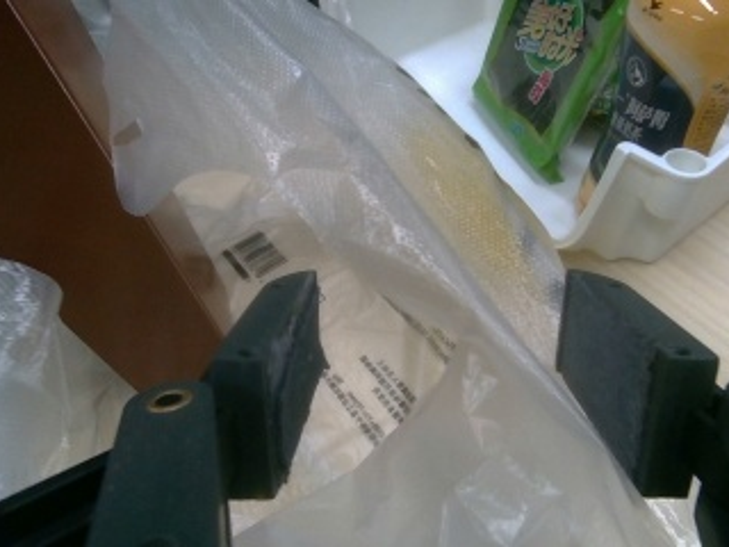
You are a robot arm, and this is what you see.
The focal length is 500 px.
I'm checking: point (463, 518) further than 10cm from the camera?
Yes

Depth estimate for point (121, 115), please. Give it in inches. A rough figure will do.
About 6in

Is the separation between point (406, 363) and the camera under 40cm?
Yes

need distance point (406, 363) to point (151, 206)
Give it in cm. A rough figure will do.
About 14cm

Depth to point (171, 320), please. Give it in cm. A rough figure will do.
About 20cm

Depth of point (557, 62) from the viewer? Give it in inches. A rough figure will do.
About 11in

